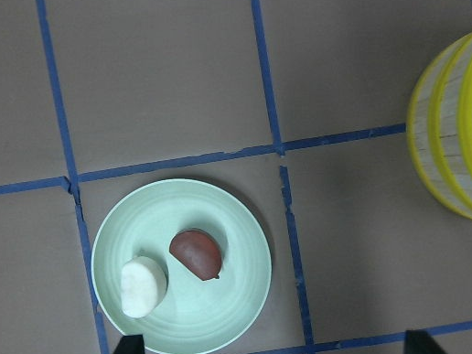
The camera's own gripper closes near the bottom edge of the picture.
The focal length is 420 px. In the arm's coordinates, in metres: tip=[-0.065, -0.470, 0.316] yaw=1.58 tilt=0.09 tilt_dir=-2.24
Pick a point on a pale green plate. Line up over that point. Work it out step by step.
Pale green plate: pixel (202, 315)
Where the gripper would land: (272, 227)
Offset right in the image ≈ -0.083 m
Offset up in the image ≈ -0.102 m
Image right, in the arm's axes = (cos(yaw), sin(yaw)) = (cos(1.58), sin(1.58)) = (-0.009, 1.000)
Image up, in the arm's axes = (-sin(yaw), cos(yaw)) = (-1.000, -0.009)
Move = offset right × image right + offset up × image up = -0.083 × (-0.009, 1.000) + (-0.102) × (-1.000, -0.009) = (0.103, -0.082) m
Goal = tip + move = (-0.065, -0.470) + (0.103, -0.082) = (0.038, -0.552) m
Length of the move = √(0.103² + (-0.082)²) = 0.132 m
Lined up before the move (within 0.02 m)? 0.132 ≥ 0.02, so no
